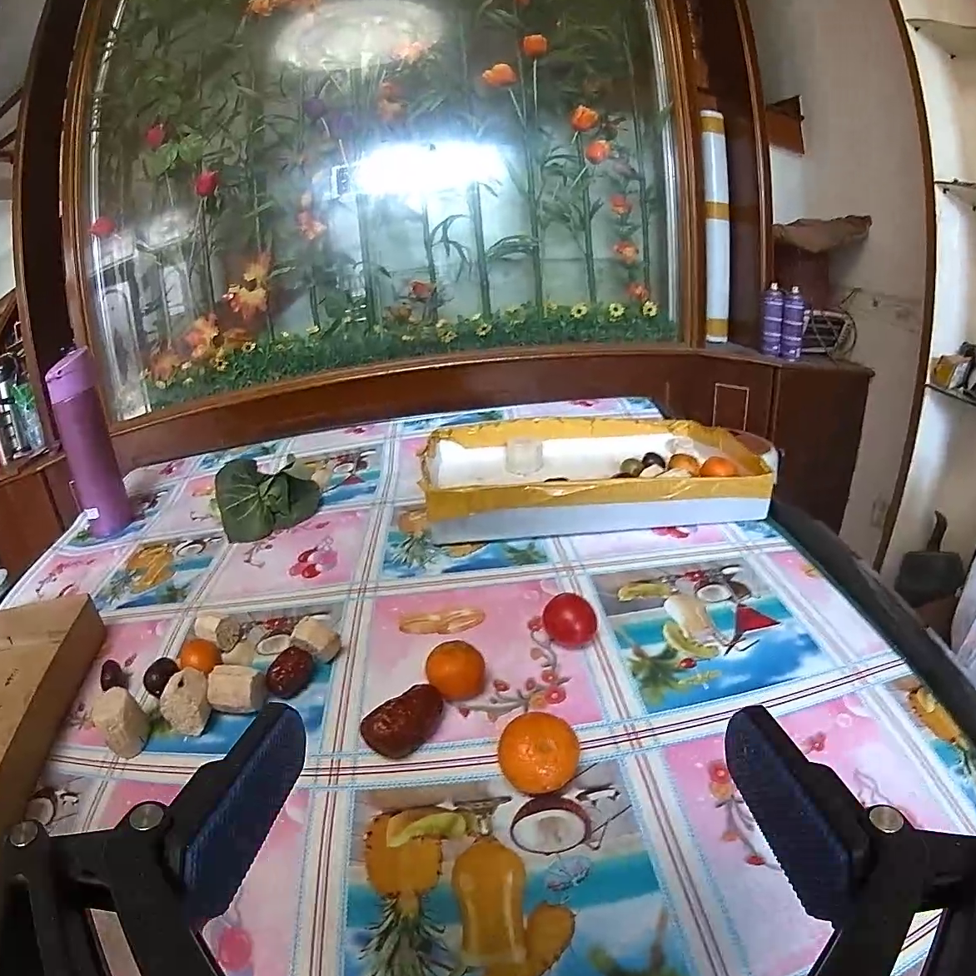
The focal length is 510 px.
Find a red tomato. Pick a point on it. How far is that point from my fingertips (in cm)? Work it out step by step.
Where the fingertips would meet: at (518, 699), depth ≈ 12.9 cm
Red tomato: at (565, 617), depth ≈ 28.4 cm
Forward = object depth − fingertip depth = 28.4 − 12.9 = 15.5 cm
Right of the fingertips ≈ 2.8 cm
Down from the fingertips ≈ -0.4 cm
Total distance = √(forward² + right² + down²) = √(15.5² + 2.8² + (-0.4)²) = 15.8 cm
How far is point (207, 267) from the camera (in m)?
1.069
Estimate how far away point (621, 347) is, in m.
1.324
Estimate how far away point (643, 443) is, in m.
0.551
